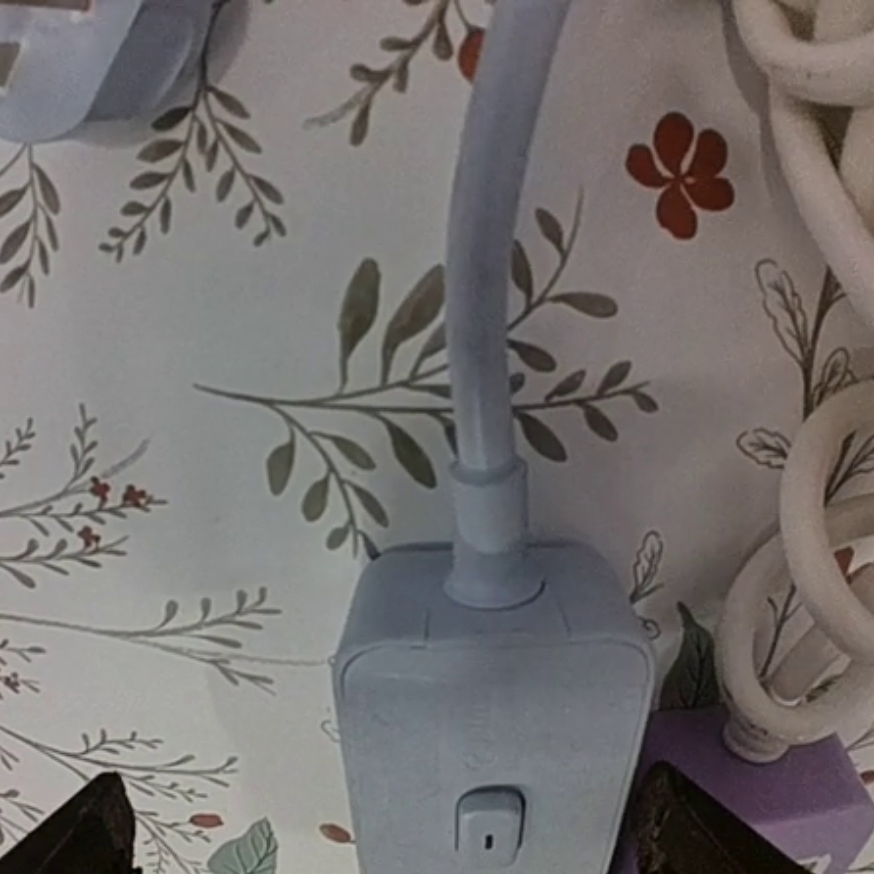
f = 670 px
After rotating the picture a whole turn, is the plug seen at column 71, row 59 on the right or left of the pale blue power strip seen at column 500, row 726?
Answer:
left
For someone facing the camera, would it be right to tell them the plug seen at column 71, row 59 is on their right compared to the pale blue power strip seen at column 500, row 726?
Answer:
yes
